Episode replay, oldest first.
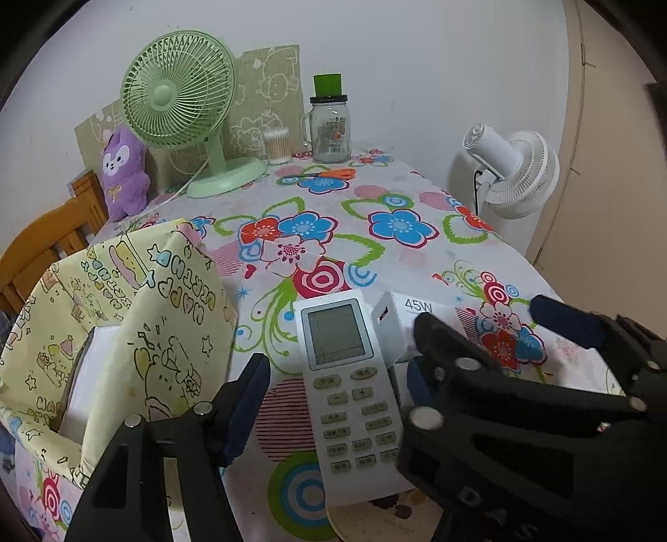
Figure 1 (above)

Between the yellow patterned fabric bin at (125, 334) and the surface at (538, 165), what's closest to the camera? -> The yellow patterned fabric bin at (125, 334)
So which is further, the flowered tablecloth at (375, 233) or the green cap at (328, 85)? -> The green cap
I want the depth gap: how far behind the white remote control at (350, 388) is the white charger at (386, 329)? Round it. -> Approx. 3 cm
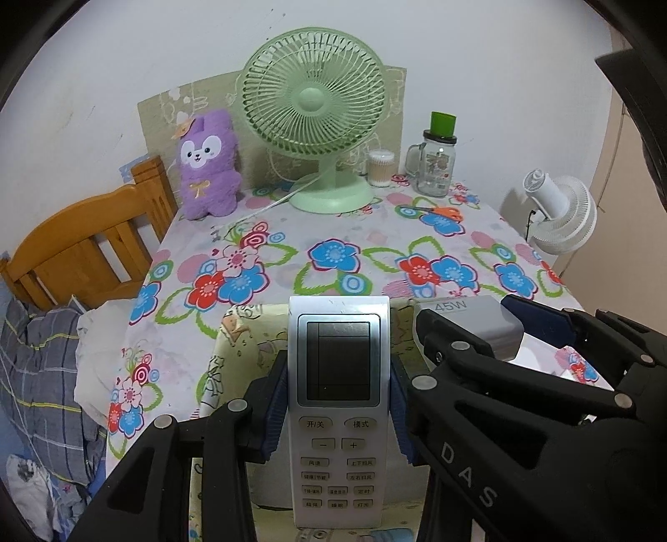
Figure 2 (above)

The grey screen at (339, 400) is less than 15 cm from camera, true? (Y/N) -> Y
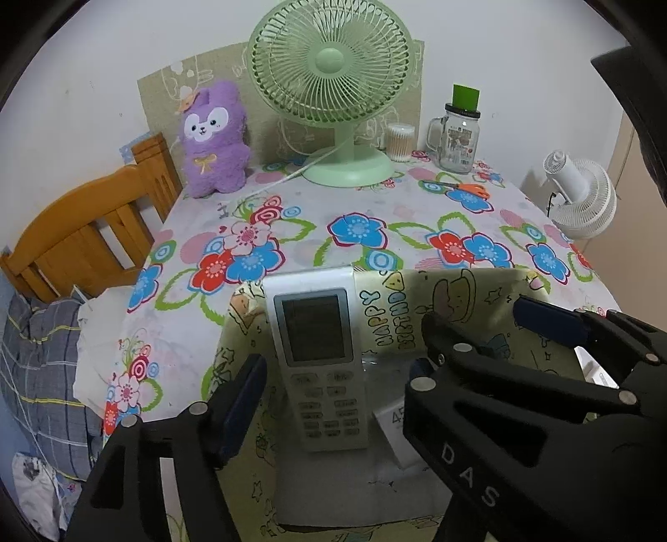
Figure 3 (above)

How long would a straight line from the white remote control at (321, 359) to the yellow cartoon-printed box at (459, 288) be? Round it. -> Approx. 9 cm
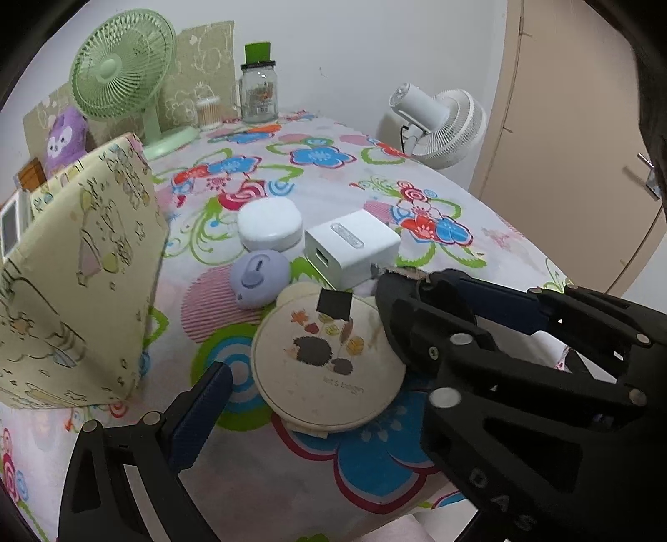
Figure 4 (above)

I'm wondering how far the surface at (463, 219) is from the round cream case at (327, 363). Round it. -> Approx. 19 cm
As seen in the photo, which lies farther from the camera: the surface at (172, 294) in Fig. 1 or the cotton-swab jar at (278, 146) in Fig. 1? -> The cotton-swab jar at (278, 146) in Fig. 1
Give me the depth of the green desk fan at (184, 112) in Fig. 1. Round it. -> Approx. 26 cm
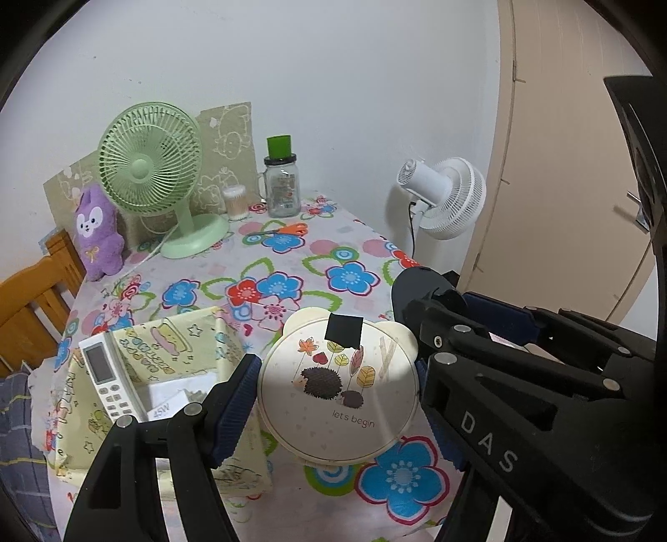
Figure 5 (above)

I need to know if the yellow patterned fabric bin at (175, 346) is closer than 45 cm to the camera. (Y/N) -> Y
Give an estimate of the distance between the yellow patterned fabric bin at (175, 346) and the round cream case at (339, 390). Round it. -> Approx. 20 cm
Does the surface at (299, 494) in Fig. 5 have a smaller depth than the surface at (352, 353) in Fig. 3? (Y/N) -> N
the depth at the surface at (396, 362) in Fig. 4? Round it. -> Approx. 11 cm
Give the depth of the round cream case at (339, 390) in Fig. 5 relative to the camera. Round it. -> Approx. 11 cm
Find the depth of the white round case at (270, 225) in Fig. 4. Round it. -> Approx. 16 cm
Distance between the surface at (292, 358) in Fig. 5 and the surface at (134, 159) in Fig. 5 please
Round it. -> Approx. 41 cm
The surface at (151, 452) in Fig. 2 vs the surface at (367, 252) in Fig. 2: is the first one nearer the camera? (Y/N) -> Y
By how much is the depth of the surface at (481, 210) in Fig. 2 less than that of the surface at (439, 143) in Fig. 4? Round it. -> 10 cm
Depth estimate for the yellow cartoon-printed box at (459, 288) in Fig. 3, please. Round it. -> Approx. 14 cm
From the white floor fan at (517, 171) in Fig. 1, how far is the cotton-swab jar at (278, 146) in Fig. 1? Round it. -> Approx. 60 cm
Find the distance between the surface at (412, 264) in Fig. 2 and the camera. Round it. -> Approx. 35 cm
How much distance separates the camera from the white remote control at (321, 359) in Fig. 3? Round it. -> Approx. 13 cm
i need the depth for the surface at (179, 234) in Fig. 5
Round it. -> Approx. 49 cm
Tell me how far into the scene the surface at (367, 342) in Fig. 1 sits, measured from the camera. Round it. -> Approx. 14 cm
